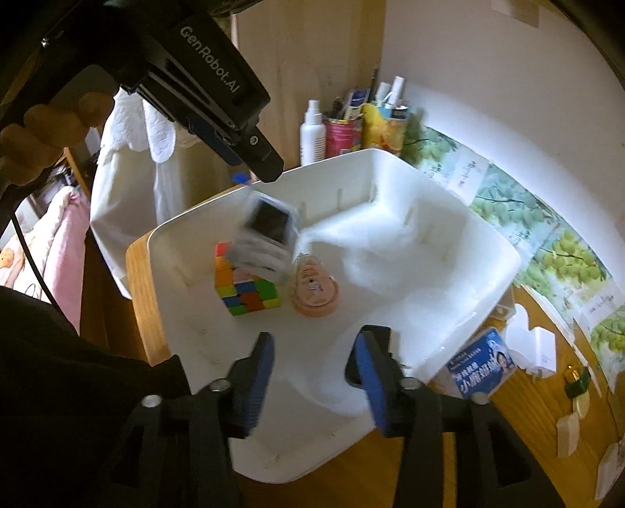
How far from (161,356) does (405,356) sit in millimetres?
254

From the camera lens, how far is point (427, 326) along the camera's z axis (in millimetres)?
234

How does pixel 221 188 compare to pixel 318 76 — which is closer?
pixel 318 76

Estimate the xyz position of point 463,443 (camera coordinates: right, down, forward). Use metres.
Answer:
(0.045, 0.051, 0.050)

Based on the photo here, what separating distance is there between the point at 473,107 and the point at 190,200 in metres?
0.55

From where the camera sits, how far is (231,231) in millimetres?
257

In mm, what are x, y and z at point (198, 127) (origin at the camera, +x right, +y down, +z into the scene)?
(-80, -101, 126)

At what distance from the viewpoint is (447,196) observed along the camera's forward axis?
238mm

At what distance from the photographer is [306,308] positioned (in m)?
0.24

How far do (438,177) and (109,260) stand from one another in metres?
0.72

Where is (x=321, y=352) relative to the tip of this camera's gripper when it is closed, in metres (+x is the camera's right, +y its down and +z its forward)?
(0.004, 0.036, 0.091)

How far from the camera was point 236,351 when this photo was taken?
21.8 cm

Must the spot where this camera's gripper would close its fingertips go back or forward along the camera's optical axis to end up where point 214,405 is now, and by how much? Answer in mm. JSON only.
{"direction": "back", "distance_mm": 66}

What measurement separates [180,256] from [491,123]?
48.3 centimetres

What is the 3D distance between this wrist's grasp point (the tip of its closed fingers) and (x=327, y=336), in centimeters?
10.4

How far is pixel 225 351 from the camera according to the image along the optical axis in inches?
8.54

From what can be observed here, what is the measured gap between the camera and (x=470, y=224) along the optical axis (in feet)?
0.74

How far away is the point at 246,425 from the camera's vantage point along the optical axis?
60mm

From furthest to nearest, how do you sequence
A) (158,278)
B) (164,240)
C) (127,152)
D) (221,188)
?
(221,188)
(127,152)
(164,240)
(158,278)

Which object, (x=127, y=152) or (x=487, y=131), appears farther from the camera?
(x=127, y=152)

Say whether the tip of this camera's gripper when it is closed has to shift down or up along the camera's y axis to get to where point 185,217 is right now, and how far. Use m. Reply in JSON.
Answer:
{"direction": "up", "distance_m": 0.095}

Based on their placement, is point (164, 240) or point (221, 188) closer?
point (164, 240)

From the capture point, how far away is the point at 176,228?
0.21m

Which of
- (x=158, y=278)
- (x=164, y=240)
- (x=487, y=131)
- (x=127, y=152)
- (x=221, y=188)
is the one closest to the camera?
(x=158, y=278)

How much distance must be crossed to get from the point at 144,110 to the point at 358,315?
425 millimetres

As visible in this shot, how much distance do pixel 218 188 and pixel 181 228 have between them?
27.3 centimetres

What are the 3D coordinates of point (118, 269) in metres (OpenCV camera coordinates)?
(-0.460, -0.015, 0.423)
